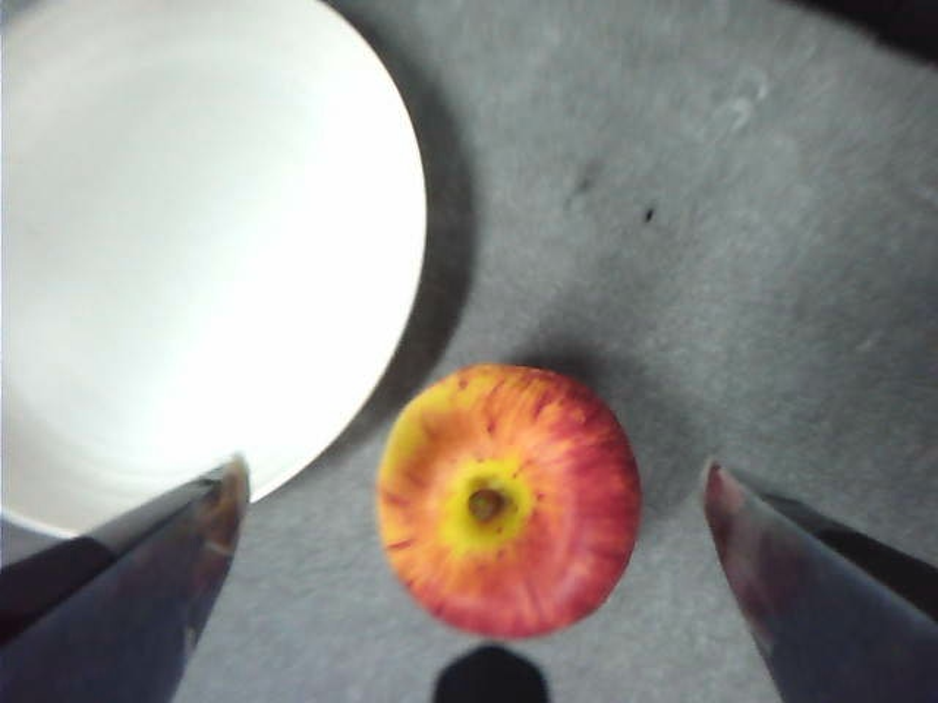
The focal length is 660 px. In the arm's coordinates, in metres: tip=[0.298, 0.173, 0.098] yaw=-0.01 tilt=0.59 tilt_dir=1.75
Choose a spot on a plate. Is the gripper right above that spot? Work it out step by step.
Plate: pixel (183, 248)
Where the gripper would land: (492, 478)
Error right in the image ~ -0.123 m
Error up in the image ~ 0.085 m
Image right, in the arm's axes = (cos(yaw), sin(yaw)) = (cos(-0.01), sin(-0.01)) = (1.000, -0.010)
Image up, in the arm's axes = (-sin(yaw), cos(yaw)) = (0.010, 1.000)
Move = error right * image right + error up * image up = -0.123 * (1.000, -0.010) + 0.085 * (0.010, 1.000) = (-0.122, 0.086) m
Target = tip + move = (0.298, 0.173) + (-0.122, 0.086) = (0.176, 0.259) m
Length of the move = sqrt((-0.122)**2 + 0.086**2) = 0.149 m
Lined up (within 0.02 m)? 0.149 >= 0.02, so no
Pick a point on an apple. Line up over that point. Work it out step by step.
Apple: pixel (509, 501)
Where the gripper would land: (492, 478)
Error right in the image ~ 0.004 m
Error up in the image ~ -0.005 m
Image right, in the arm's axes = (cos(yaw), sin(yaw)) = (cos(-0.01), sin(-0.01)) = (1.000, -0.010)
Image up, in the arm's axes = (-sin(yaw), cos(yaw)) = (0.010, 1.000)
Move = error right * image right + error up * image up = 0.004 * (1.000, -0.010) + (-0.005) * (0.010, 1.000) = (0.004, -0.005) m
Target = tip + move = (0.298, 0.173) + (0.004, -0.005) = (0.302, 0.168) m
Length of the move = sqrt(0.004**2 + (-0.005)**2) = 0.006 m
Lined up already (within 0.02 m)? 0.006 < 0.02, so yes
